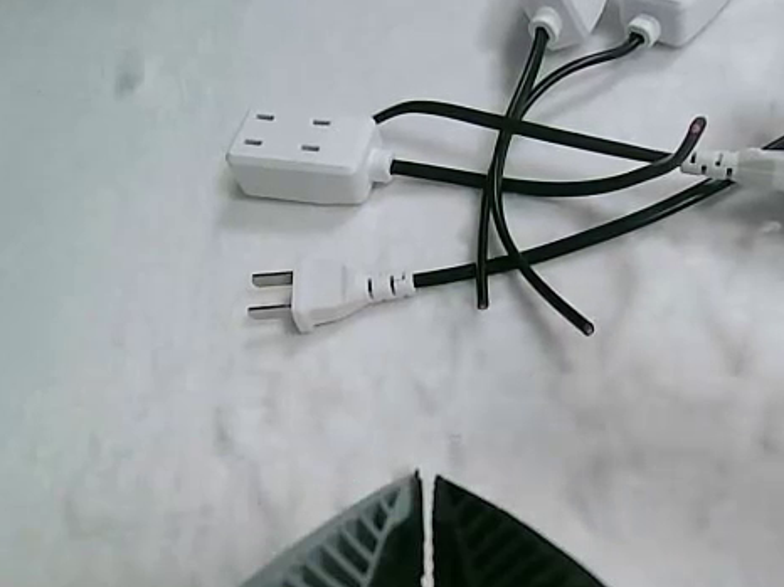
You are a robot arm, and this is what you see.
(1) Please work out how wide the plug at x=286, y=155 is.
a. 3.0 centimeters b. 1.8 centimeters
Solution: a
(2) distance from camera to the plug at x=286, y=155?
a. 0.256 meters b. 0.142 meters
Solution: a
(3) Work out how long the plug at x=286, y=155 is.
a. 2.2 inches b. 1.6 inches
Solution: a
